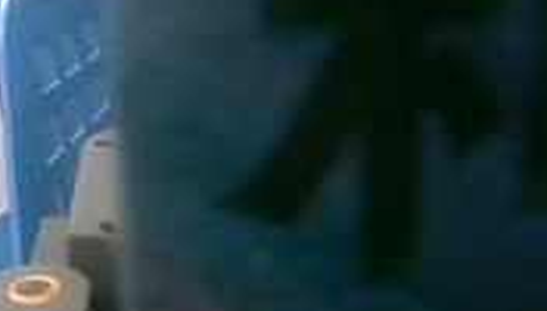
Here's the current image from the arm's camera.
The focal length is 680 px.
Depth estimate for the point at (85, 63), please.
20.6 centimetres
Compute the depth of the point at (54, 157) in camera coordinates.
18.2 centimetres
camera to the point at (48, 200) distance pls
17.8 centimetres
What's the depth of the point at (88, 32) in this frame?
21.1 centimetres
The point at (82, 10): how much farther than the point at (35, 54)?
3.3 centimetres
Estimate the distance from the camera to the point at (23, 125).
16.5 centimetres
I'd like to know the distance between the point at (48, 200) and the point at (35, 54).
4.0 centimetres
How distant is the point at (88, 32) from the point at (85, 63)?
1.2 centimetres
